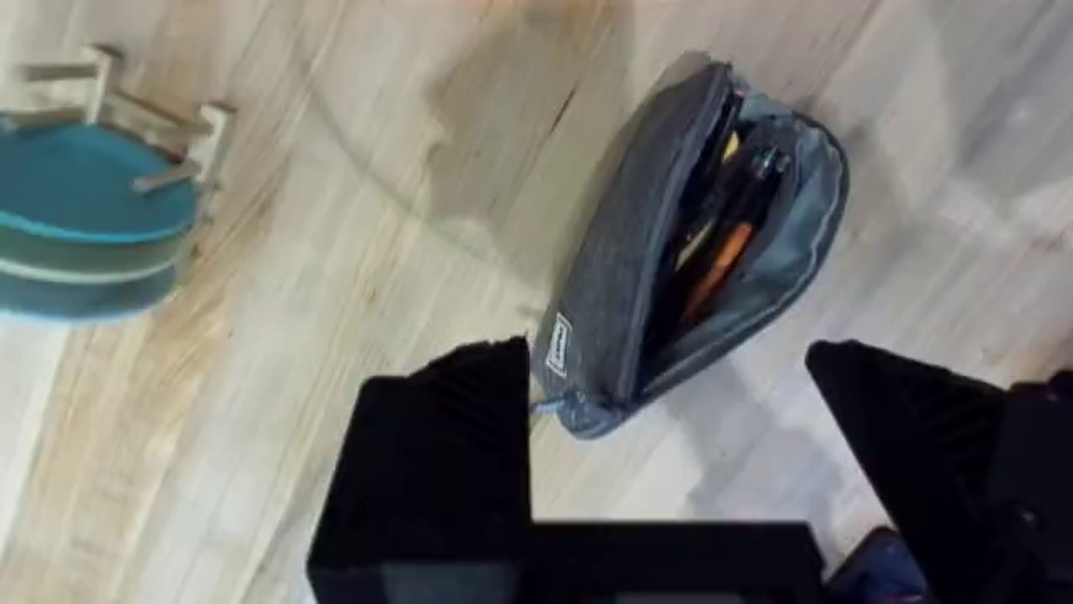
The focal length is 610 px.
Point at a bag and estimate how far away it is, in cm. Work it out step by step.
Location: (606, 374)
Edges: (621, 424), (771, 101)
Apparent size = sqrt((771 - 621)**2 + (424 - 101)**2) = 356 px
True size ~ 19.9 cm
Distance from the camera = focal length * true size / apparent size = 610 * 19.9 / 356 = 34.1 cm
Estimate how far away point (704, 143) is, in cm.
31.2
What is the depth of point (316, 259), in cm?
40.3
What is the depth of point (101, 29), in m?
0.351
